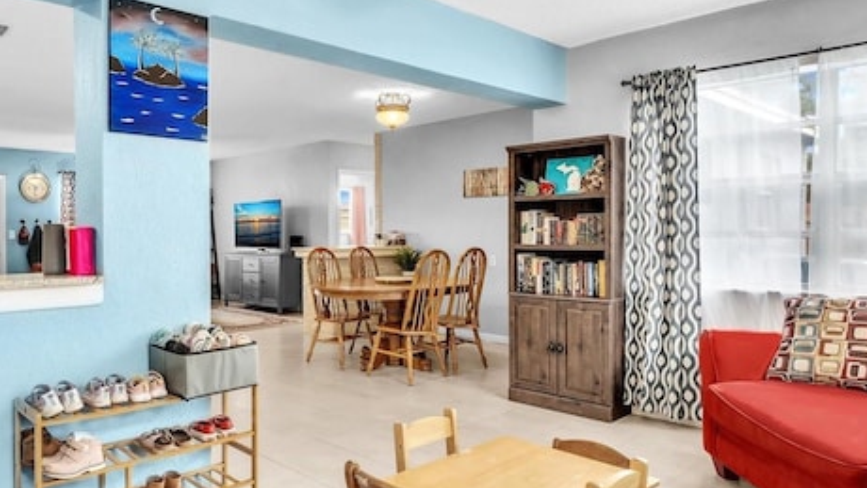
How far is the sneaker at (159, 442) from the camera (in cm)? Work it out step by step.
Edges: (137, 442), (175, 442)
Actual size across the view ≈ 13.9 cm
Size in the image = 175 − 137 = 38 px
Focal length ≈ 630 px
Depth = focal length × actual size ÷ size in the image = 630 × 13.9 ÷ 38 = 230.4 cm
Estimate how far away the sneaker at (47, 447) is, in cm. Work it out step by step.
Edges: (19, 445), (61, 445)
Actual size across the view ≈ 14.6 cm
Size in the image = 61 − 19 = 42 px
Depth = focal length × actual size ÷ size in the image = 630 × 14.6 ÷ 42 = 219.0 cm
